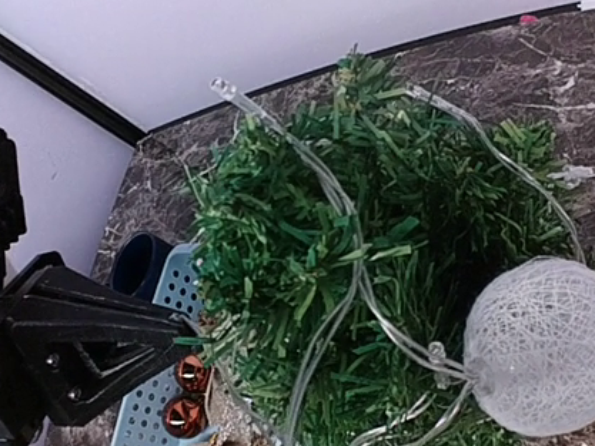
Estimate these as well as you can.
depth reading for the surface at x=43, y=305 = 19.5 cm.
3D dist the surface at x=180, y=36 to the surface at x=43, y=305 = 56.2 cm.
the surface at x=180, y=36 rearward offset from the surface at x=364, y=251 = 54.6 cm.
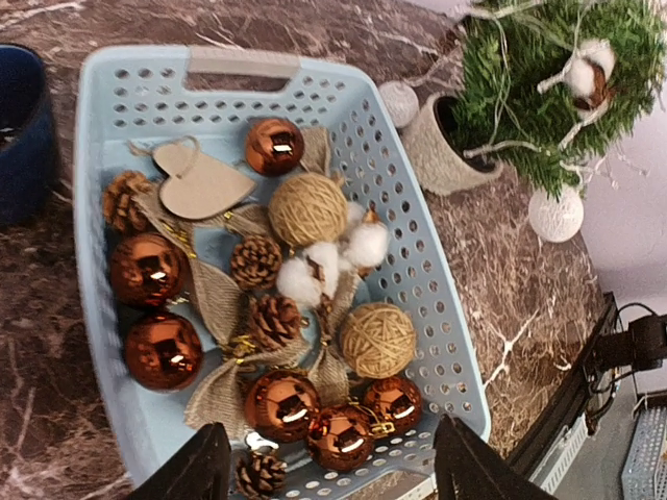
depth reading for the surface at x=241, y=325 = 22.7 cm.
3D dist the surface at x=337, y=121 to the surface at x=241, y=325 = 18.7 cm.
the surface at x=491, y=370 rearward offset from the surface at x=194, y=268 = 13.4 cm.
